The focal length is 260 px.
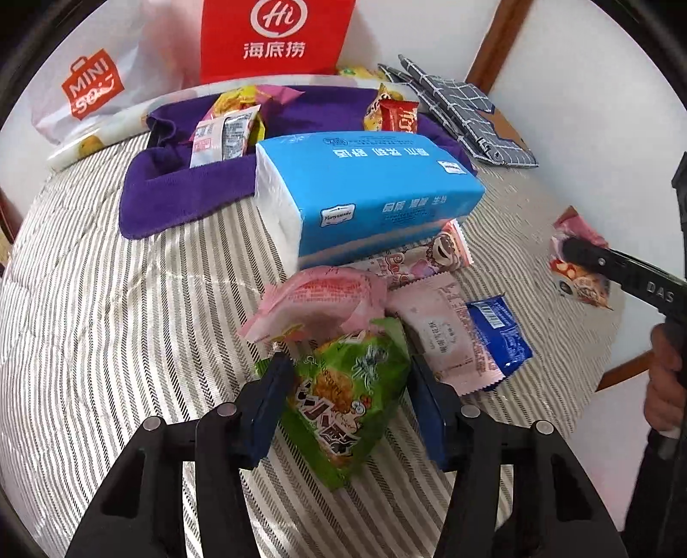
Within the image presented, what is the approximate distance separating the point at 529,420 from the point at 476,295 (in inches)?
4.17

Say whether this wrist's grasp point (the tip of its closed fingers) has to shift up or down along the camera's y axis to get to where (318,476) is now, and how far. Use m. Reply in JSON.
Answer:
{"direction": "down", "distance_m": 0.054}

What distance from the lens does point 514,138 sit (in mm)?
429

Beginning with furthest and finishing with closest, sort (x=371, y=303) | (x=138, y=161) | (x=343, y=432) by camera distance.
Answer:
(x=138, y=161) > (x=371, y=303) > (x=343, y=432)

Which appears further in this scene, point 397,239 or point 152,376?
point 397,239

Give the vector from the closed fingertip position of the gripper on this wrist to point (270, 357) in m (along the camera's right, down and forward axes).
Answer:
(-0.041, -0.001, 0.002)

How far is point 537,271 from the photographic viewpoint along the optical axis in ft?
0.75

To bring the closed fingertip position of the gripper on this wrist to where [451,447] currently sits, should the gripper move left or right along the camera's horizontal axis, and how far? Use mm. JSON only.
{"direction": "right", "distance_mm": 30}

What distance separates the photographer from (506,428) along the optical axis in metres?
0.07

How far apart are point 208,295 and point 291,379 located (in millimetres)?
79

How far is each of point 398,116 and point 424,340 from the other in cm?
24.4

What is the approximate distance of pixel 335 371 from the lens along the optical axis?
0.10 metres

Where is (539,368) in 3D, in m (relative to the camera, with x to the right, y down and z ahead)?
(0.155, 0.062, 0.168)

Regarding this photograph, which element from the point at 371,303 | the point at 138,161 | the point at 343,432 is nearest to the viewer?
the point at 343,432

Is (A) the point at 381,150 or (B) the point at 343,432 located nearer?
(B) the point at 343,432

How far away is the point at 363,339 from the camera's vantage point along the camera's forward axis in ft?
0.33

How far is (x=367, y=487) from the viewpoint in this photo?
108mm

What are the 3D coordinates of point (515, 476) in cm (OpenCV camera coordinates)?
(5.3, 5.8, 5.6)

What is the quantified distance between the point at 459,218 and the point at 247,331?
0.18 metres

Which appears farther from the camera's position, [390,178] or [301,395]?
[390,178]

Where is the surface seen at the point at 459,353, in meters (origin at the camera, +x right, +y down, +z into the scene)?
(0.061, 0.034, 0.136)

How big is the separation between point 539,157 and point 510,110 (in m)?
0.15

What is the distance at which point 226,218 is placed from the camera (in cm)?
17.8

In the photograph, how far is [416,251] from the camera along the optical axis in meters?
0.17

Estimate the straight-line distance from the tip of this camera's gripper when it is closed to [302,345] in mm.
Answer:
27

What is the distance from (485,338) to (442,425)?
101 millimetres

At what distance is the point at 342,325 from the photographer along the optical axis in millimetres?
115
